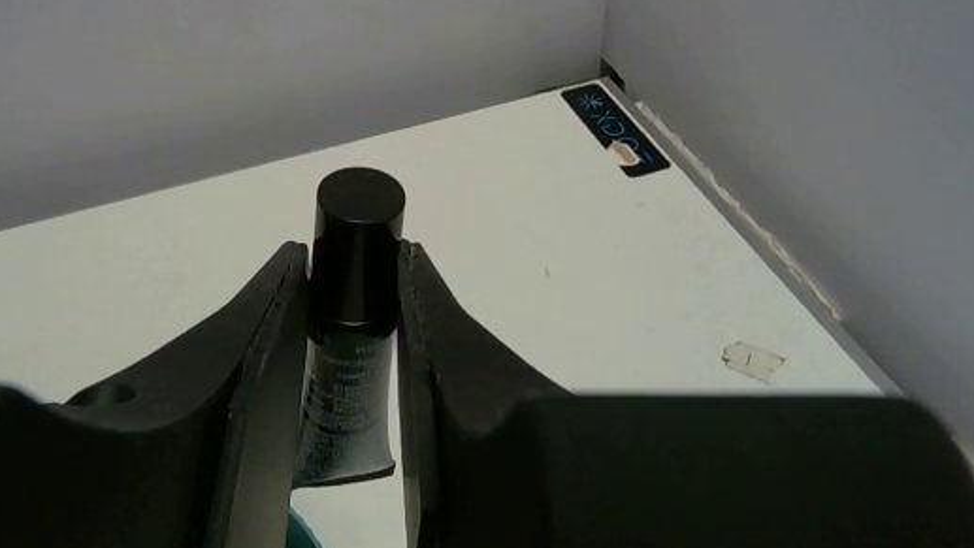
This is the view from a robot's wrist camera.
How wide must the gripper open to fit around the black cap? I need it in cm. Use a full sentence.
The span of the black cap from edge to edge is 1.5 centimeters.

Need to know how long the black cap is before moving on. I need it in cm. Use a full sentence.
Along its longest axis, the black cap measures 2.8 centimeters.

